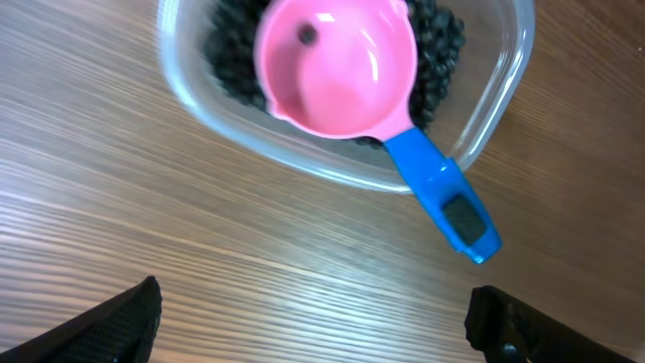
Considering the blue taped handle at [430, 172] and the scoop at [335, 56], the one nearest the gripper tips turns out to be the blue taped handle.
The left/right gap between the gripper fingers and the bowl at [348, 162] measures 1.4 cm right.
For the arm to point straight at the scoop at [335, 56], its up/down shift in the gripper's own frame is 5.9 cm up.
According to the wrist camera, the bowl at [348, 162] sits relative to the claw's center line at 1.1 cm up.
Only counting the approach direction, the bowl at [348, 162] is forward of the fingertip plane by 8.2 cm.
